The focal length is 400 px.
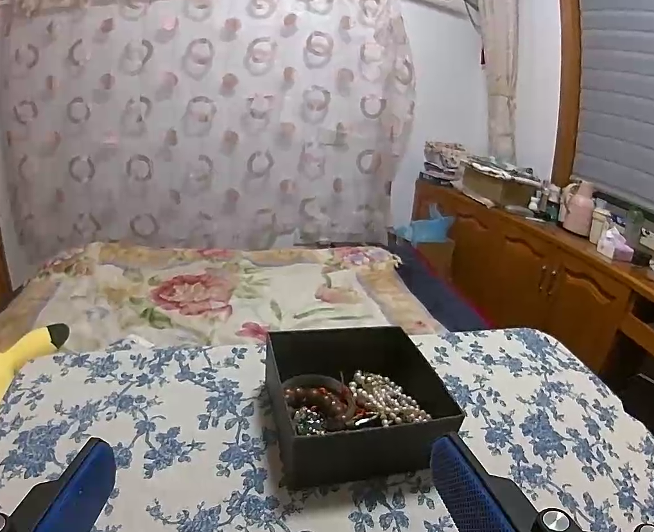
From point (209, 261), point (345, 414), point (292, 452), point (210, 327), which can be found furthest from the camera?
point (209, 261)

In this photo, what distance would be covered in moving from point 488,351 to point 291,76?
193.6 centimetres

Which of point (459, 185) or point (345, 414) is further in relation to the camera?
point (459, 185)

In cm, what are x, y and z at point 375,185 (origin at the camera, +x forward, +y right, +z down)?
(230.4, 29.4, -48.0)

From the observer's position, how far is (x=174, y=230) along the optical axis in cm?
206.3

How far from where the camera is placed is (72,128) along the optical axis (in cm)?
168.3

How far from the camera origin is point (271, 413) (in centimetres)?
31.8

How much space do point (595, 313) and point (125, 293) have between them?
1617 mm

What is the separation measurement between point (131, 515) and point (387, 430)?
184 millimetres

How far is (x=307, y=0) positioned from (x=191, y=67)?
74.5 centimetres

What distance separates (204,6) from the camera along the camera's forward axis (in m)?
1.701

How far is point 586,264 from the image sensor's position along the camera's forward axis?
1272 mm

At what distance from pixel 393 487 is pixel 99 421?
0.817 ft

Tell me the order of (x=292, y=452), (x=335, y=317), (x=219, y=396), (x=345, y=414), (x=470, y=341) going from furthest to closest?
(x=335, y=317), (x=470, y=341), (x=219, y=396), (x=345, y=414), (x=292, y=452)

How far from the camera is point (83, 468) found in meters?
0.075

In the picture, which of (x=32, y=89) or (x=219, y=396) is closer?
(x=219, y=396)

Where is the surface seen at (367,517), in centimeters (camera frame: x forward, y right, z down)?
(22.9, 3.3, 16.9)

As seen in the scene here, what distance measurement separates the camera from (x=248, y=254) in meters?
1.459

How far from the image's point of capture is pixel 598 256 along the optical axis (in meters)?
1.257

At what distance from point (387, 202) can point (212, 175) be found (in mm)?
1024

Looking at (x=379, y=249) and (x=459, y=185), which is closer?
(x=379, y=249)

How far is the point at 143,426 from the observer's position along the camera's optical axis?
0.280 meters

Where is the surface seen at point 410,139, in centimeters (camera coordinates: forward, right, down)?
(226.4, 51.1, -76.4)
